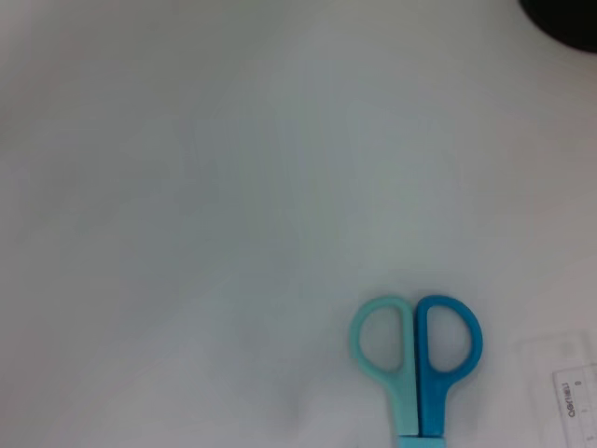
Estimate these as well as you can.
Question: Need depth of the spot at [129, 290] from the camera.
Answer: Approximately 24.5 cm.

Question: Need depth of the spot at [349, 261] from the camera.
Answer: Approximately 24.2 cm.

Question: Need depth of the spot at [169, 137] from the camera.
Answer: Approximately 26.0 cm.

